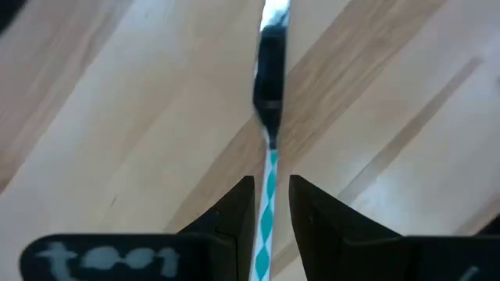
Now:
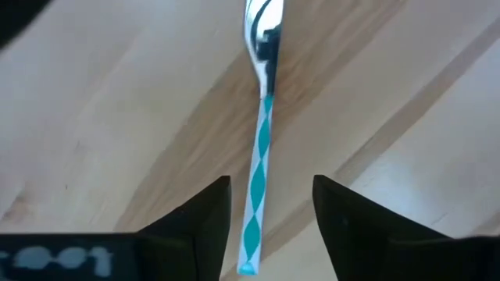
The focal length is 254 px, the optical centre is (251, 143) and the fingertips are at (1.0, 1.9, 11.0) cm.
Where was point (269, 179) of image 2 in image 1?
[275, 214]
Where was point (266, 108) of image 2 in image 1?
[272, 160]
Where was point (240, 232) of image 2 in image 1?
[252, 260]
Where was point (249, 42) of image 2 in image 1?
[255, 108]
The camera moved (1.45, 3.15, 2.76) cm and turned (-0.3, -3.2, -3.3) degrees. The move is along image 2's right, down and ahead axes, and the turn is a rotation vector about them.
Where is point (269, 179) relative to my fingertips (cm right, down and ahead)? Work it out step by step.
Match in image 1: (275, 214)
Lens distortion: small
Corrected for the turn = (275, 214) rotated by (0.3, 3.2, 3.3) degrees = (285, 215)
Shift in y = 215 - 179 = 36 px
Pixels from centre = 215 - 143 = 72 px
Depth = (focal length · move down - pixels from centre · move ahead) / shift = (254 · 3.15 - 72 · 2.76) / 36 = (800.1 - 198.72) / 36 = 601.38 / 36 = 16.7 cm
Right of the camera = (x - centre x) · depth / focal length = (269 - 251) · 16.7 / 254 = 1.2 cm
Down from the camera = (y - centre y) · depth / focal length = (179 - 143) · 16.7 / 254 = 2.4 cm
From the fingertips = (right, down, depth) - fingertips = (1.2, 2.4, 16.7) - (1.0, 1.9, 11.0) = (0.2, 0.5, 5.7) cm
Would closing now pinch that exact spot? no
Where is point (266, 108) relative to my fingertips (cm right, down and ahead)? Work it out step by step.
Match in image 1: (272, 160)
Lens distortion: small
Corrected for the turn = (272, 160) rotated by (0.3, 3.2, 3.3) degrees = (285, 160)
Shift in y = 160 - 108 = 52 px
Pixels from centre = 160 - 143 = 17 px
Depth = (focal length · move down - pixels from centre · move ahead) / shift = (254 · 3.15 - 17 · 2.76) / 52 = (800.1 - 46.92) / 52 = 753.18 / 52 = 14.5 cm
Right of the camera = (x - centre x) · depth / focal length = (266 - 251) · 14.5 / 254 = 0.9 cm
Down from the camera = (y - centre y) · depth / focal length = (108 - 143) · 14.5 / 254 = -2.0 cm
From the fingertips = (right, down, depth) - fingertips = (0.9, -2.0, 14.5) - (1.0, 1.9, 11.0) = (-0.1, -3.9, 3.5) cm
Would closing now pinch that exact spot? no
